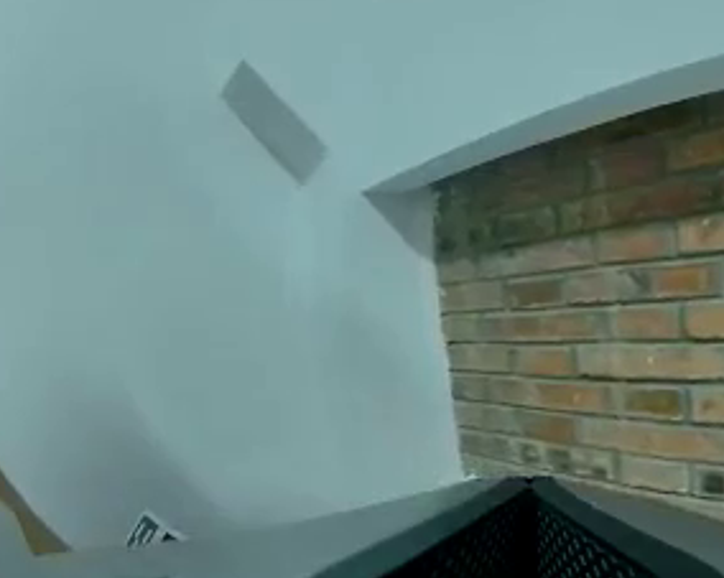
[request] Depth reading at the point at (528, 385)? Tell me briefly.
[reply] 608 mm, roughly.
[request] Which is nearer to us in this shot, the point at (274, 235) or the point at (406, 131)? Tell me briefly.
[reply] It's the point at (406, 131).
[request] distance the point at (332, 329) and the point at (274, 235)
Tell me briefly.
[reply] Approximately 217 mm.
[request] At what distance from the camera does the point at (549, 283) appear? Tell me briefly.
[reply] Its depth is about 562 mm.
[request] Give me the depth of the point at (605, 240). Tell me briefly.
[reply] Roughly 473 mm.
[request] Which one's nearer, the point at (572, 441) or the point at (332, 329)? Tell me briefly.
[reply] Going with the point at (572, 441).
